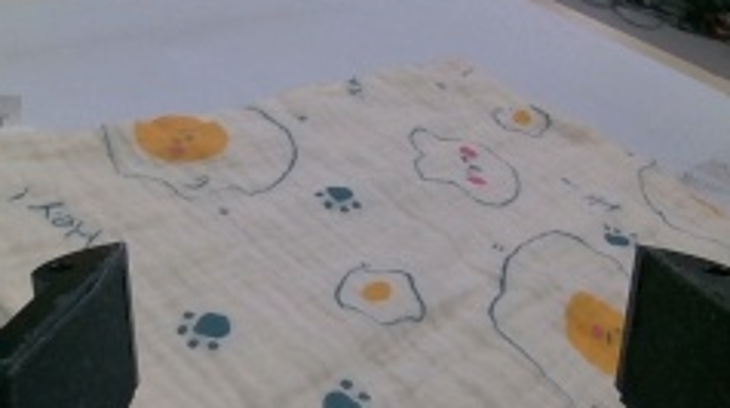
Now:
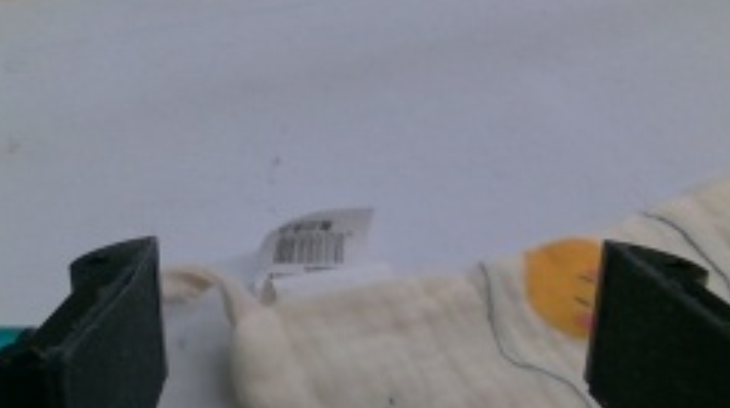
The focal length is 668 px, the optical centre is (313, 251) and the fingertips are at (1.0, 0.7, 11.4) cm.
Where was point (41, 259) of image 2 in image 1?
out of view
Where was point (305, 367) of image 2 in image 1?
out of view
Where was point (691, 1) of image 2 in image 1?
[301, 10]
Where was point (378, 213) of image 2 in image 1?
[25, 99]
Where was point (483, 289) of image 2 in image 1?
[103, 138]
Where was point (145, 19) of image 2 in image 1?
out of view
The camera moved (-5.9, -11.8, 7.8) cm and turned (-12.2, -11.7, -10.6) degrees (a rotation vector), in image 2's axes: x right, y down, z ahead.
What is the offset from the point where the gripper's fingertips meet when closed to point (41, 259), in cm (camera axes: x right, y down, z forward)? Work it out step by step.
In image 1: out of view, so can't triangulate
Estimated depth: about 16.1 cm
Right of the camera = (x - centre x) * depth / focal length = (41 - 313) * 16.1 / 668 = -6.6 cm
Down from the camera = (y - centre y) * depth / focal length = (259 - 251) * 16.1 / 668 = 0.2 cm
Offset = (right, down, depth) - fingertips = (-6.6, 0.2, 16.1) - (1.0, 0.7, 11.4) = (-7.6, -0.5, 4.7) cm
Would closing now pinch that exact spot? no
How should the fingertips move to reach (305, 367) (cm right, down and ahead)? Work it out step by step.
In image 1: out of view, so can't triangulate
Estimated depth: about 15.6 cm
Right of the camera = (x - centre x) * depth / focal length = (305 - 313) * 15.6 / 668 = -0.2 cm
Down from the camera = (y - centre y) * depth / focal length = (367 - 251) * 15.6 / 668 = 2.7 cm
Offset = (right, down, depth) - fingertips = (-0.2, 2.7, 15.6) - (1.0, 0.7, 11.4) = (-1.2, 2.0, 4.2) cm
Would closing now pinch that exact spot? no
